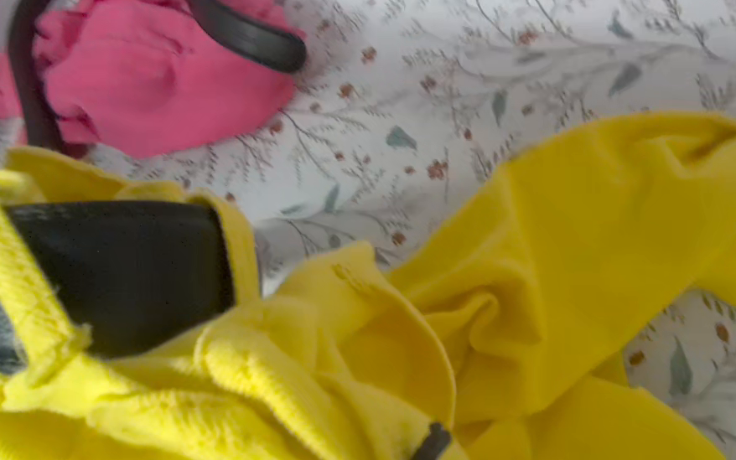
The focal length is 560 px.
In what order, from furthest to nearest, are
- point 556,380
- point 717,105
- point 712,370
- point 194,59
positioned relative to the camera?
point 194,59
point 717,105
point 712,370
point 556,380

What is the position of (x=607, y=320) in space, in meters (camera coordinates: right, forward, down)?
(0.131, 0.305, 0.045)

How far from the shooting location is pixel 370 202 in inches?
18.26

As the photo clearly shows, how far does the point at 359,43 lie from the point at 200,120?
164 millimetres

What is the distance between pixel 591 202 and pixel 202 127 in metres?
0.356

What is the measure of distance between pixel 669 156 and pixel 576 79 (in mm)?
132

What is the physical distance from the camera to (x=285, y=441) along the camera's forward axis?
0.090 metres

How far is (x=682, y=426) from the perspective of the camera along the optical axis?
0.274 metres

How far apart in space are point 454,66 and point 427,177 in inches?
4.03

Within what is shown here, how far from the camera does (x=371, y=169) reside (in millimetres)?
475

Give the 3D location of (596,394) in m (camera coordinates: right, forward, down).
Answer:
(0.121, 0.299, 0.079)

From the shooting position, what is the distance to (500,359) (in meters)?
0.303

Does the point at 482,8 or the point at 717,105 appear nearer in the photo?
the point at 717,105

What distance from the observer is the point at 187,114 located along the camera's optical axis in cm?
52.4

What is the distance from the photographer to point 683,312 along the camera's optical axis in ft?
1.095

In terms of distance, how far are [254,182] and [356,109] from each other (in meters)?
0.113

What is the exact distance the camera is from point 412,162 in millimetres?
462

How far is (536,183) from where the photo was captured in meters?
0.340

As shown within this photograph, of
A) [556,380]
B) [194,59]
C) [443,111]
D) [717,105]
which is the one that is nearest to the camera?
[556,380]

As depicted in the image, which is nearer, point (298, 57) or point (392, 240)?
point (392, 240)

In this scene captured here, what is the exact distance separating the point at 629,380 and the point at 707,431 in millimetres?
44

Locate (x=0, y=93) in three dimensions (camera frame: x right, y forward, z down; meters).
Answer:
(-0.450, 0.706, -0.160)
